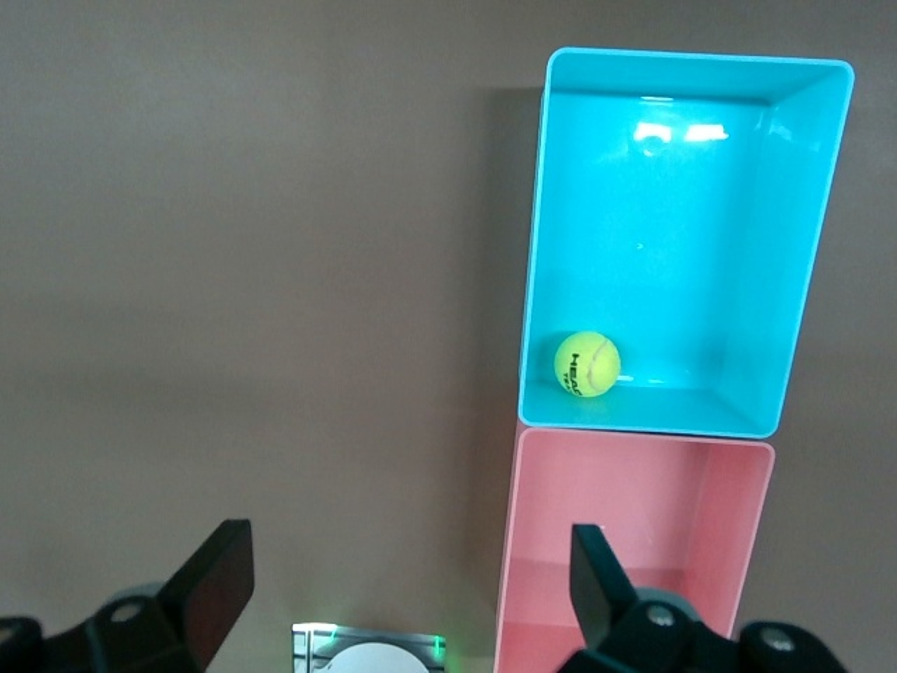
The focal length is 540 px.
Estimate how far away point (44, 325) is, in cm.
59.4
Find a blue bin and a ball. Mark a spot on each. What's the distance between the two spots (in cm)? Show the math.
Blue bin: at (674, 211), depth ≈ 54.9 cm
Ball: at (586, 362), depth ≈ 54.7 cm
Gap in the image plane ≈ 17.9 cm
Depth gap = 54.9 - 54.7 = 0.2 cm
Total distance = sqrt(gap in the image plane^2 + depth gap^2) = sqrt(17.9^2 + 0.2^2) = 17.9 cm
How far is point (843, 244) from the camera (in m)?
0.55
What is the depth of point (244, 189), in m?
0.55
